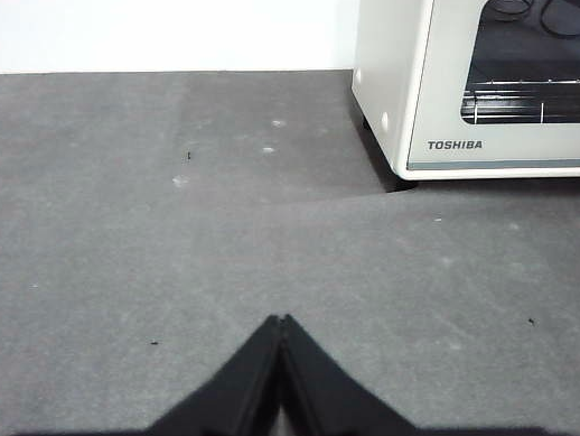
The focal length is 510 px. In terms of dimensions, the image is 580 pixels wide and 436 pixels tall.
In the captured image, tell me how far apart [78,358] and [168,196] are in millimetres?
173

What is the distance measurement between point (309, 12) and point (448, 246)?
0.426 metres

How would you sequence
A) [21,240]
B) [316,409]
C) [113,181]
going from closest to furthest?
[316,409] → [21,240] → [113,181]

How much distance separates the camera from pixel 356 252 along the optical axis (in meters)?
0.353

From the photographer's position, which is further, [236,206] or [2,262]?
[236,206]

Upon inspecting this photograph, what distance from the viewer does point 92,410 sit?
0.240 meters

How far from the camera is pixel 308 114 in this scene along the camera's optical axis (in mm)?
569

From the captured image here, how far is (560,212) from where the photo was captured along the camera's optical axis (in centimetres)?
40.2

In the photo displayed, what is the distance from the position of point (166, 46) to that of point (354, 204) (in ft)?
1.317

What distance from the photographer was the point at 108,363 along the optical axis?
265 millimetres

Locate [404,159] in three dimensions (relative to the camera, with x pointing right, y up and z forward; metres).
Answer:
(0.089, 0.045, 0.398)

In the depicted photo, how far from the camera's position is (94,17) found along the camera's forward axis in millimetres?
645

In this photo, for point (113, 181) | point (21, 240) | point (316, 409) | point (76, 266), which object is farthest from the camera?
point (113, 181)

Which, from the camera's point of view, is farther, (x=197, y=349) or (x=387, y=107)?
(x=387, y=107)

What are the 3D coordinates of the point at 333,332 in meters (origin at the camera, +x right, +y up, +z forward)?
(0.025, -0.065, 0.288)

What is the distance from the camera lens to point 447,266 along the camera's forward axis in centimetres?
34.2

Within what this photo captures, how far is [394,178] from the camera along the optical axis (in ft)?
1.460

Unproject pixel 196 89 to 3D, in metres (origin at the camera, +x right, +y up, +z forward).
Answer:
(-0.117, 0.161, 0.636)

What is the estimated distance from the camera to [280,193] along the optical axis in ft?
1.381

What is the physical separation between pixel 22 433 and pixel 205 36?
0.554 meters

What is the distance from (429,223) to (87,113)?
1.279ft

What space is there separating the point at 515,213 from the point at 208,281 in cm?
24.4

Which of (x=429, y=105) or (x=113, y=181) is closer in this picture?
(x=429, y=105)
